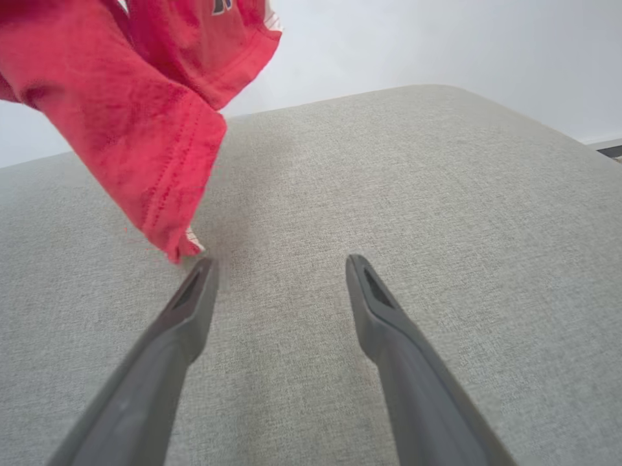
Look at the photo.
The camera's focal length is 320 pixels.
Input: What is the distance between the camera and the spot at (161, 206)? Answer in a sentence.
Output: The distance from the camera to the spot at (161, 206) is 130 mm.
Input: From the camera's point of view, which is nearer: the spot at (243, 246) or the spot at (589, 68)? Answer in a sentence.
Output: Between the spot at (243, 246) and the spot at (589, 68), the one that comes first in depth is the spot at (243, 246).
Input: By how much does the camera's distance to the spot at (376, 26) exceed its distance to the spot at (536, 210)? Answer in a sentence.
Output: Subtracting the depth of the spot at (536, 210) from that of the spot at (376, 26) gives 368 mm.
